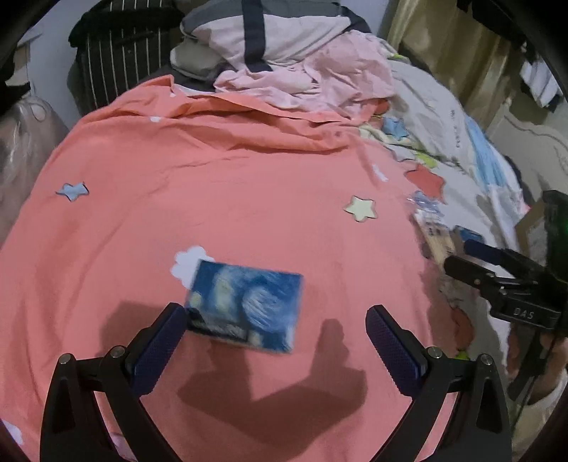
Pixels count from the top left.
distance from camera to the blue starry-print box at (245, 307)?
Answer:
The camera is 4.5 in from the blue starry-print box at (245, 307).
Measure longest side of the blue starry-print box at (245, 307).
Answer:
Around 2.5 in long.
